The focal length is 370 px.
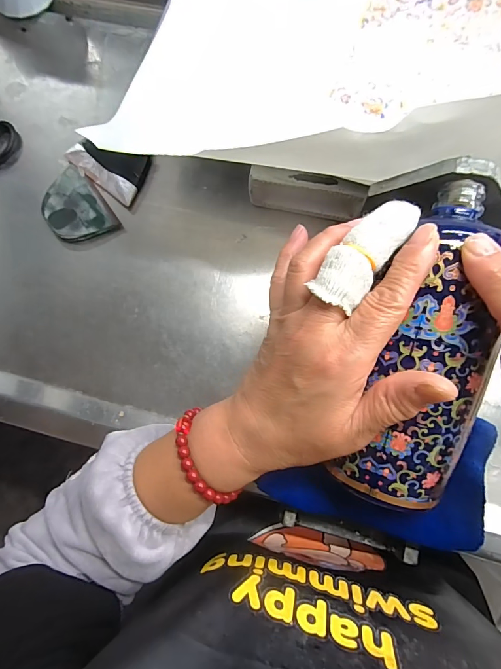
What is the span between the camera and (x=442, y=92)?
1.029 ft

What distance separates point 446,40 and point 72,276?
15.37 inches

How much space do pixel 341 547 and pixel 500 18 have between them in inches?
18.55

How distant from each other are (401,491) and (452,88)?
0.316 m

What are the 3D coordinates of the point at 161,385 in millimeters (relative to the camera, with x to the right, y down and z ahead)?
(-83, 48, 337)

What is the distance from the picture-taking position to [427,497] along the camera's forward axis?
21.4cm

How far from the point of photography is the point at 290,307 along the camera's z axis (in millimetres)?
215

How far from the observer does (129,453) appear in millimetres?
262

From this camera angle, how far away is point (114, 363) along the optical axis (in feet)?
1.127

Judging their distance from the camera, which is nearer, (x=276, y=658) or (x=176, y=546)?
(x=276, y=658)

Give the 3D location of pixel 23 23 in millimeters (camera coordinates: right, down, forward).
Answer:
(-245, -332, 403)

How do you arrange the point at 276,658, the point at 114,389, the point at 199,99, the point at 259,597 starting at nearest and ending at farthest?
the point at 276,658, the point at 259,597, the point at 199,99, the point at 114,389

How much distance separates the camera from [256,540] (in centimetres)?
34.1

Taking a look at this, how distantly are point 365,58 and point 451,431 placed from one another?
1.013 feet

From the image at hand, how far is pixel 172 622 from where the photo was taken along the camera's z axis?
7.35 inches

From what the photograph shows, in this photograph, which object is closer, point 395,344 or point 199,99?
point 395,344

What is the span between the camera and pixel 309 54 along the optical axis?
32.9cm

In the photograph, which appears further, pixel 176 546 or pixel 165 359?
pixel 165 359

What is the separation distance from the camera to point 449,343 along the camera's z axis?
19.7cm

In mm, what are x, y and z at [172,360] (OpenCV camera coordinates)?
(-73, 25, 341)

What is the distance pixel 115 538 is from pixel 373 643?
0.528ft

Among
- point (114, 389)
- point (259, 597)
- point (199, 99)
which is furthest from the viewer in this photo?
point (114, 389)

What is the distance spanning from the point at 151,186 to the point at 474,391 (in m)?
0.327
